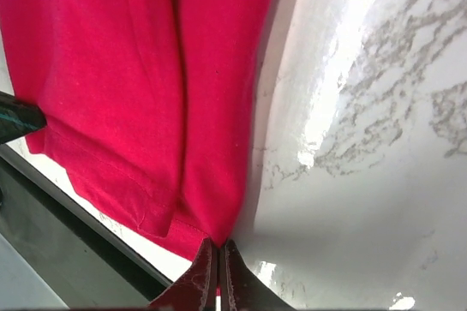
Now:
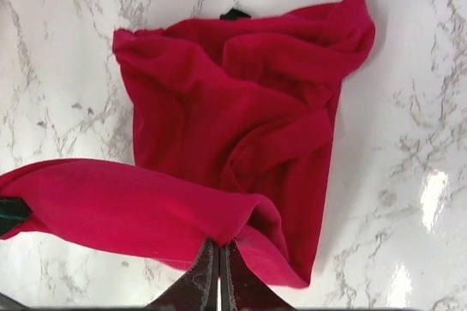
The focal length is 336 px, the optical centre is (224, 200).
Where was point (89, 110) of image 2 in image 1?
out of view
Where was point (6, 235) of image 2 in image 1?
moved
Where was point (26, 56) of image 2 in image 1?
out of view
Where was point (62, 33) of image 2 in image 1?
out of view
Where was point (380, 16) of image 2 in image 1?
out of view
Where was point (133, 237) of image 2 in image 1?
moved
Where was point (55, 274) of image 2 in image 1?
out of view
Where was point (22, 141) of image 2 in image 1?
out of view
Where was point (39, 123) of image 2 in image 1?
out of view
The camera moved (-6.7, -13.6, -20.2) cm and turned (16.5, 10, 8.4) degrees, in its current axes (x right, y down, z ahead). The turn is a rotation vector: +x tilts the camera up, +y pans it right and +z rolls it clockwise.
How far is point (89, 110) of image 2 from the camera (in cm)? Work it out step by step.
Same point in image 1: out of view, so can't triangulate
Depth by eye ≈ 35.6 cm
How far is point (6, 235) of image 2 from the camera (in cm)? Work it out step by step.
Same point in image 1: it moved, so can't triangulate
Depth by eye ≈ 21.1 cm
